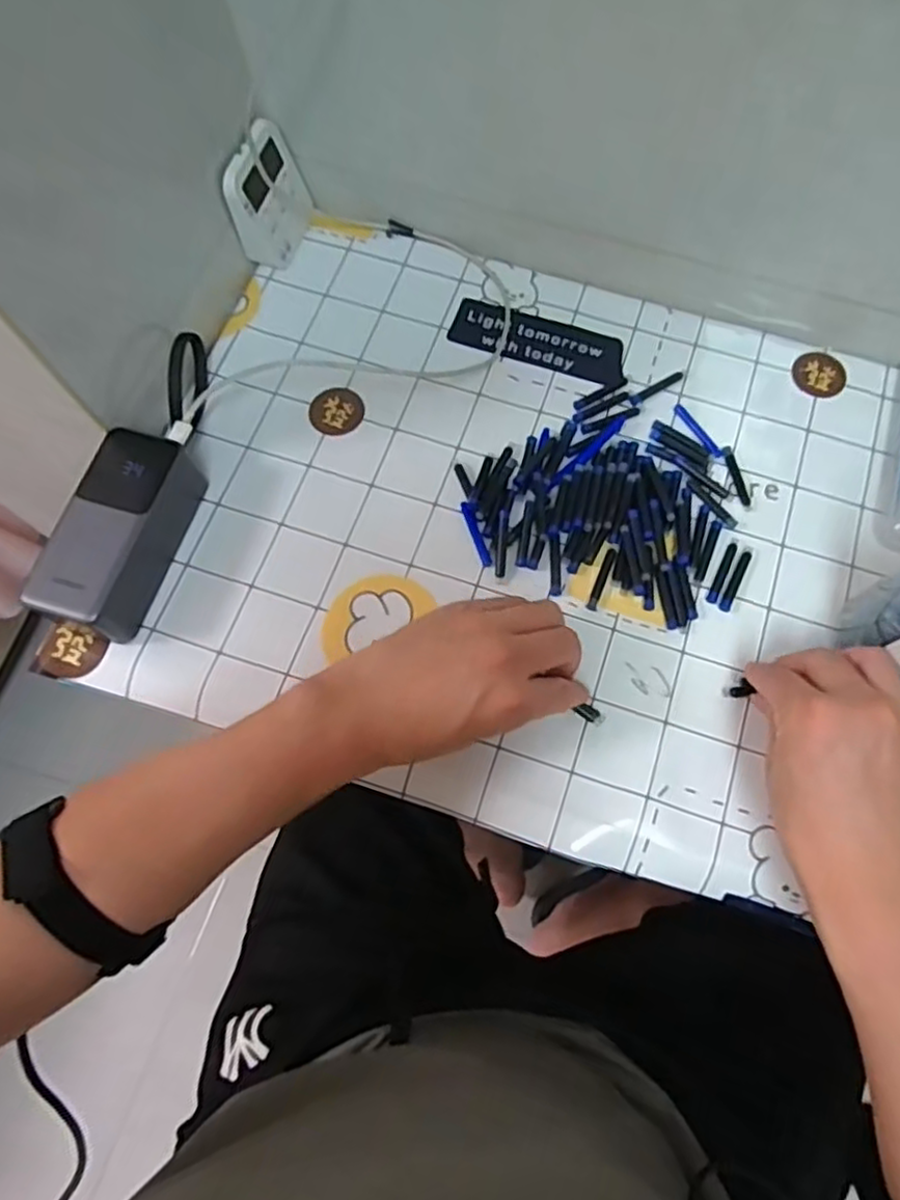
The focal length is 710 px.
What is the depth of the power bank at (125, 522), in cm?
46.4
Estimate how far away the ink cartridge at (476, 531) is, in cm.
49.1
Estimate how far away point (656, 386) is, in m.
0.54
